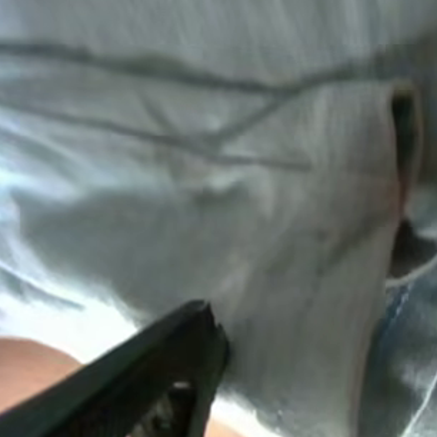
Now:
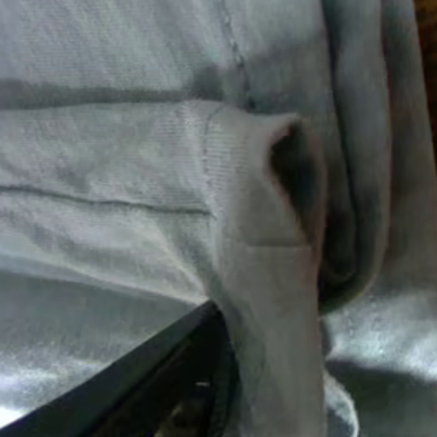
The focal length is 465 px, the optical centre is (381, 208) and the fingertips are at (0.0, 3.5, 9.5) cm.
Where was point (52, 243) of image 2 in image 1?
[182, 185]
